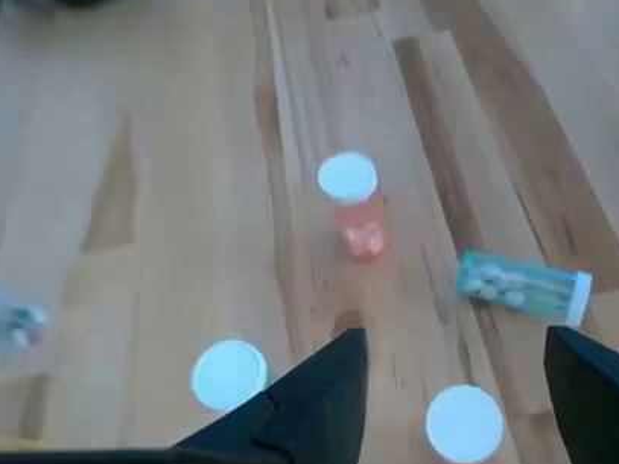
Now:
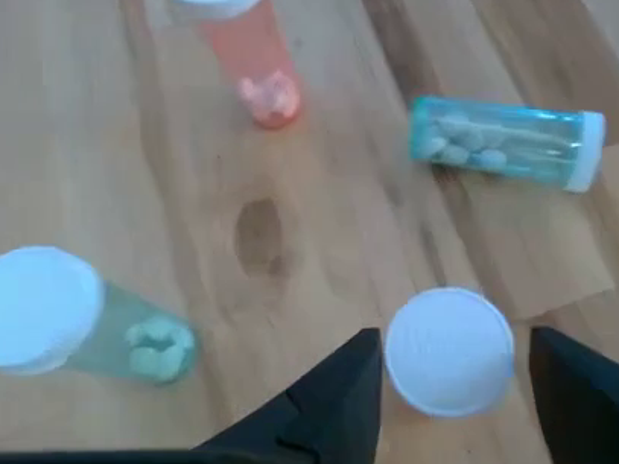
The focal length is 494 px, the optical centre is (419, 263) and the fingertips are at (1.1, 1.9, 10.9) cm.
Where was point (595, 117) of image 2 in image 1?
[586, 277]
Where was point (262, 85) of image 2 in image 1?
[360, 231]
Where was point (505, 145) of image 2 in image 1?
[524, 289]
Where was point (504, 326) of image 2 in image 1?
[501, 418]
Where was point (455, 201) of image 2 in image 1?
[486, 325]
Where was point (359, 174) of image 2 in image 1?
[421, 299]
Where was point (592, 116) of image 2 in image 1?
[584, 276]
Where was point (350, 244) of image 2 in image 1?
[410, 349]
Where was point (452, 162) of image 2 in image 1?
[485, 297]
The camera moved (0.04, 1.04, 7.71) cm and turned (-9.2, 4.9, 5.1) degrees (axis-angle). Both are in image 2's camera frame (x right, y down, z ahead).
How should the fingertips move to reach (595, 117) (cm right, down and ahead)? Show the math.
In image 1: (586, 277)
Lens distortion: small
Corrected for the turn = (586, 277) rotated by (9.2, -4.9, -5.1) degrees = (539, 185)
Parallax in y = 185 - 117 = 68 px
Pixels from centre = 185 - 263 = -78 px
Depth = (focal length × move down - pixels from centre × move ahead) / parallax = (494 × 1.04 - (-78) × 7.71) / 68 = (513.76 - (-601.38)) / 68 = 1115.14 / 68 = 16.4 cm
Right of the camera = (x - centre x) × depth / focal length = (595 - 419) × 16.4 / 494 = 5.8 cm
Down from the camera = (y - centre y) × depth / focal length = (117 - 263) × 16.4 / 494 = -4.8 cm
From the fingertips = (right, down, depth) - fingertips = (5.8, -4.8, 16.4) - (1.1, 1.9, 10.9) = (4.7, -6.7, 5.5) cm
Between the fingers? no
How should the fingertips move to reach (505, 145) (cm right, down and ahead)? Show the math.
In image 1: (524, 289)
Lens distortion: small
Corrected for the turn = (524, 289) rotated by (9.2, -4.9, -5.1) degrees = (479, 202)
Parallax in y = 202 - 145 = 57 px
Pixels from centre = 202 - 263 = -61 px
Depth = (focal length × move down - pixels from centre × move ahead) / parallax = (494 × 1.04 - (-61) × 7.71) / 57 = (513.76 - (-470.31)) / 57 = 984.07 / 57 = 17.3 cm
Right of the camera = (x - centre x) × depth / focal length = (505 - 419) × 17.3 / 494 = 3.0 cm
Down from the camera = (y - centre y) × depth / focal length = (145 - 263) × 17.3 / 494 = -4.1 cm
From the fingertips = (right, down, depth) - fingertips = (3.0, -4.1, 17.3) - (1.1, 1.9, 10.9) = (1.9, -6.0, 6.4) cm
Between the fingers? no
